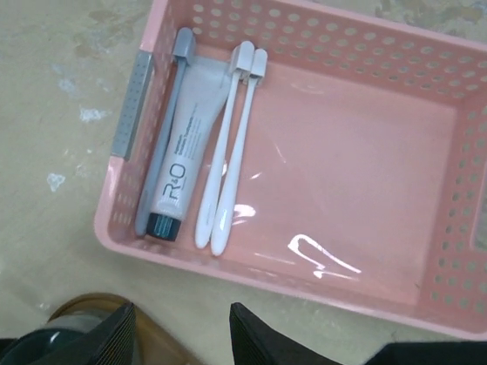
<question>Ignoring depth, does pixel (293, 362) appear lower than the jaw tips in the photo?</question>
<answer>Yep</answer>
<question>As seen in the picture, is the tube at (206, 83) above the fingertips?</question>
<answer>Yep</answer>
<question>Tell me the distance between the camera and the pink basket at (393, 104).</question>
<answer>35.2 centimetres</answer>
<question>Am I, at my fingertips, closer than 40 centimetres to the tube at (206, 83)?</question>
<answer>Yep</answer>
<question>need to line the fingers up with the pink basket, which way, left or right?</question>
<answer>Right</answer>
